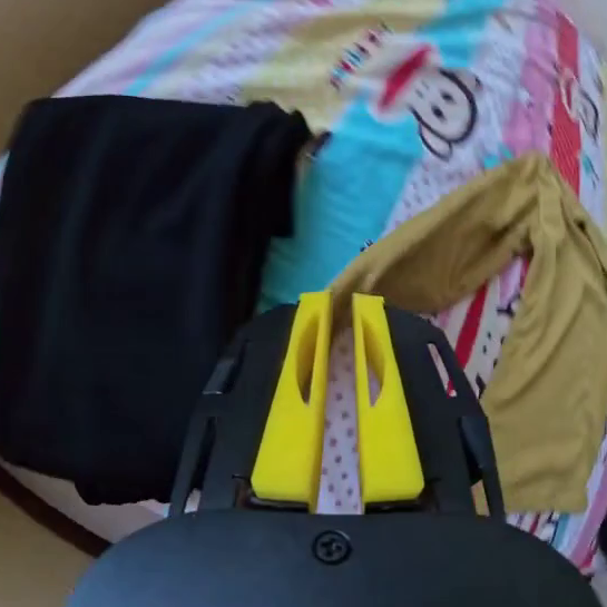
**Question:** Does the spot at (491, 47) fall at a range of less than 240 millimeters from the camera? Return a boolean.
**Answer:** False

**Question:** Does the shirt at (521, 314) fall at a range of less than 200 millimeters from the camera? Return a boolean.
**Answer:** False

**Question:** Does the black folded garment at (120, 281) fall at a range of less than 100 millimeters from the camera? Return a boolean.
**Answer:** False

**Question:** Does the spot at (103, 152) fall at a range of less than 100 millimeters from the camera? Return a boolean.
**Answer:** False

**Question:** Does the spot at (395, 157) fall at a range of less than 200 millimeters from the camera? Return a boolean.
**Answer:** False

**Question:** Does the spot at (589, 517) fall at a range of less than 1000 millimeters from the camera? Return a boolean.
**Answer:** True

